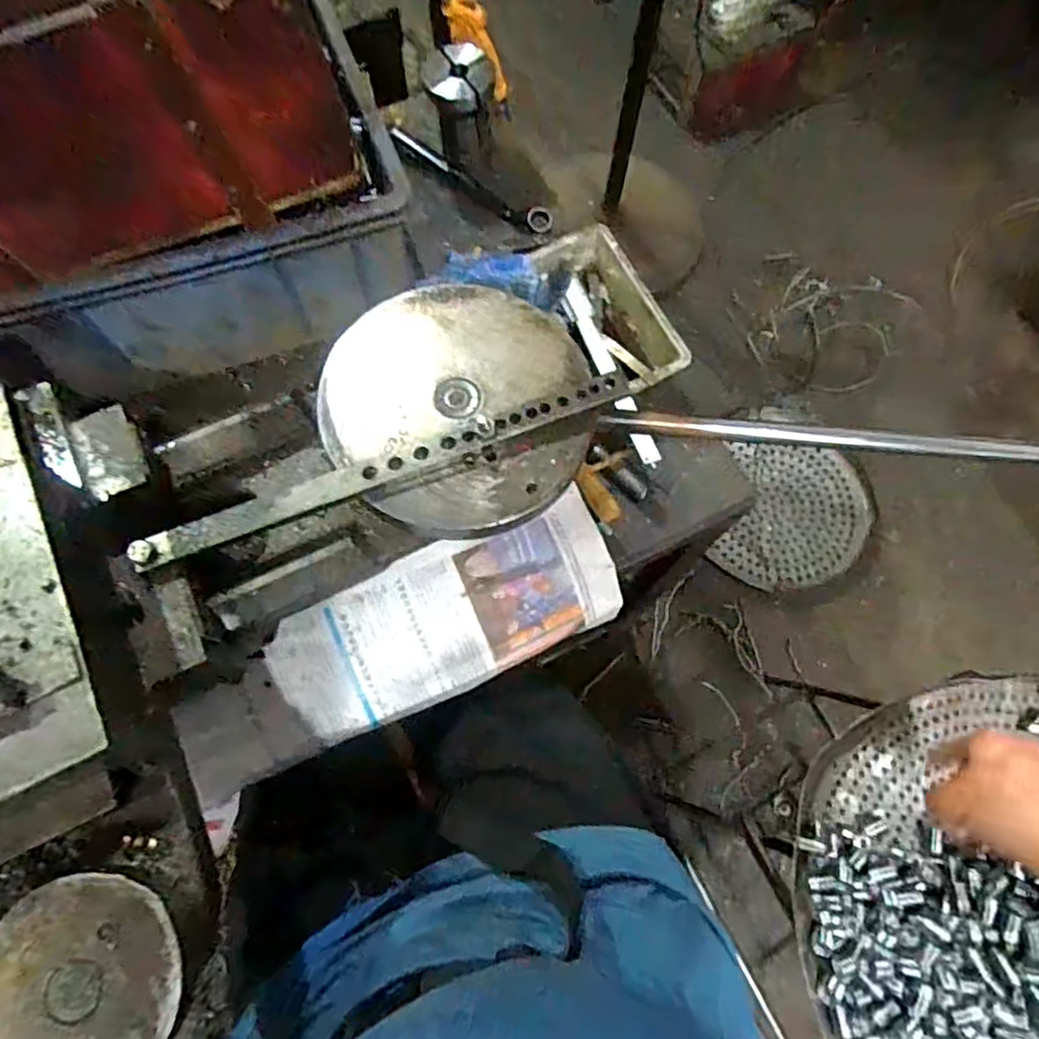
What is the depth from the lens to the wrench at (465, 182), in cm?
69.2
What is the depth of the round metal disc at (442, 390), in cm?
45.2
